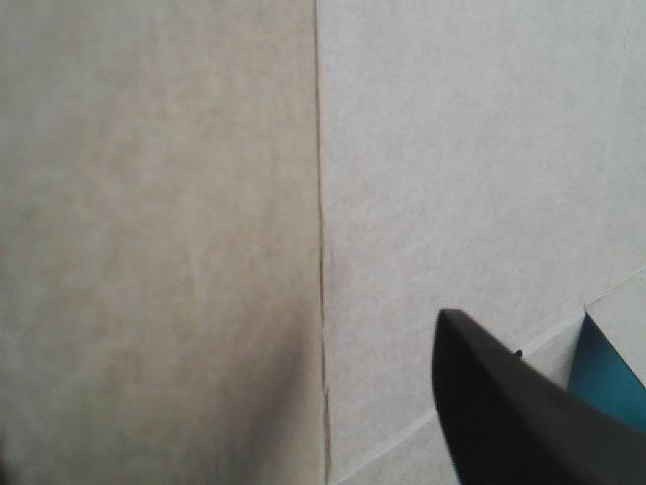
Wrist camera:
Going 3.5 centimetres along the direction the fingers point: short of the box at (202, 202) still? True or false?

False

What lateral offset do the fingertips have to make up to be aligned with the box at (202, 202)? Round it.

3 centimetres left

From the gripper's perspective, how far above or below its aim is the box at (202, 202)? Round it.

3 centimetres up

